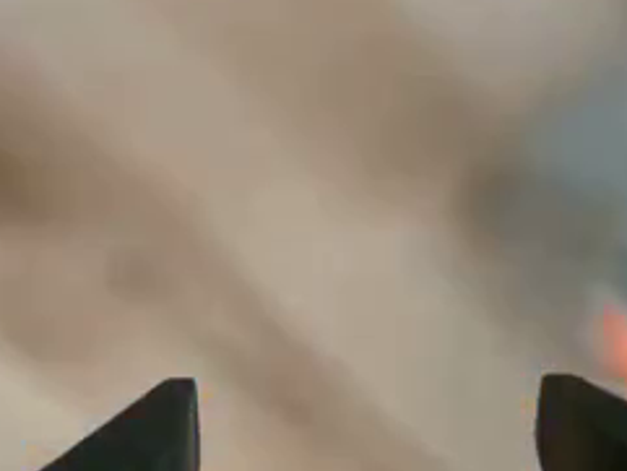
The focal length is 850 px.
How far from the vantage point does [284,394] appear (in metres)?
0.230

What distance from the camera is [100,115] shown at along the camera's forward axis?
20.2cm

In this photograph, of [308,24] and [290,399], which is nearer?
[308,24]

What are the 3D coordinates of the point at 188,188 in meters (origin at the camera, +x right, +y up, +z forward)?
(-0.031, 0.011, 0.210)

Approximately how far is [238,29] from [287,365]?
0.088m

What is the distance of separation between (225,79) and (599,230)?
10.6 cm

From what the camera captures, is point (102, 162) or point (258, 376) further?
point (258, 376)

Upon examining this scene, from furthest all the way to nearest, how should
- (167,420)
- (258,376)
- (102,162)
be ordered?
(258,376)
(102,162)
(167,420)

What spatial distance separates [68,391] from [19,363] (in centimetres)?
1.5

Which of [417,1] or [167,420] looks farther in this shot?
[417,1]

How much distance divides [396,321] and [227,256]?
0.050 metres

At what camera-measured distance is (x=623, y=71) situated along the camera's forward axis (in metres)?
0.221

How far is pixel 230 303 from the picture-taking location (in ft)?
0.722

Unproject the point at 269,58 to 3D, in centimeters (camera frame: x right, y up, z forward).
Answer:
(-1.1, 4.2, 20.6)

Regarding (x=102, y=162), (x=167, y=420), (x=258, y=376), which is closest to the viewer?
(x=167, y=420)

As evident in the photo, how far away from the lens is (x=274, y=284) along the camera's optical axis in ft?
0.725

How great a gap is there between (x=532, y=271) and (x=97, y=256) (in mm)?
115

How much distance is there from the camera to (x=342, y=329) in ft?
0.747

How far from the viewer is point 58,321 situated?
213 mm

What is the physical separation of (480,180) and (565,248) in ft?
0.098

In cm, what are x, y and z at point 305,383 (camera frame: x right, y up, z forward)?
(-0.2, -4.1, 23.0)

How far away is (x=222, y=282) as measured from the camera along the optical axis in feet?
0.716

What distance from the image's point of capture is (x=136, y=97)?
20.2 cm
